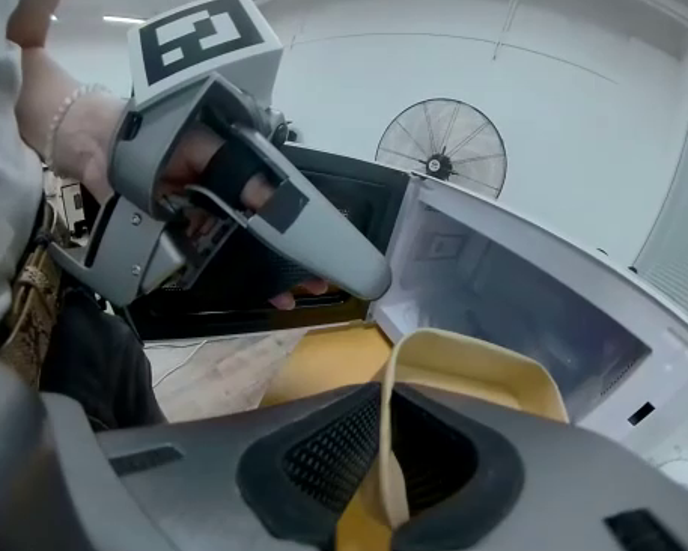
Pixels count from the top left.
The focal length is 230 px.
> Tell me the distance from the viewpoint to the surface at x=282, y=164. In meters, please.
Somewhere near 0.093 m.
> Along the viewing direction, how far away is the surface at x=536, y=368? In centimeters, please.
About 12.5 cm.
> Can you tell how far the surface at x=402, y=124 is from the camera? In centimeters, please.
Somewhere near 158.8 cm.
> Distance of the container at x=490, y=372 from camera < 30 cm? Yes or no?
Yes.
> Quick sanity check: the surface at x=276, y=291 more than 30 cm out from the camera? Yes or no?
No.
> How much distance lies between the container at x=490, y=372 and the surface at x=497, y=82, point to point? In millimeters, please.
Estimated: 1938 mm.
